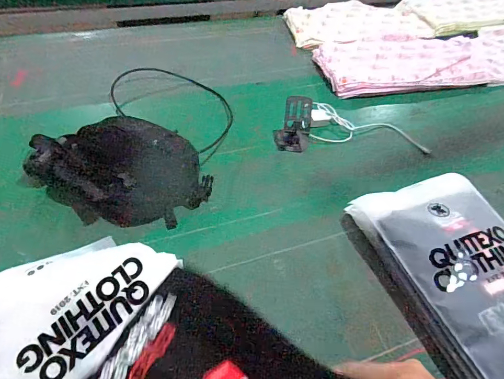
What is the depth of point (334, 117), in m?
0.89
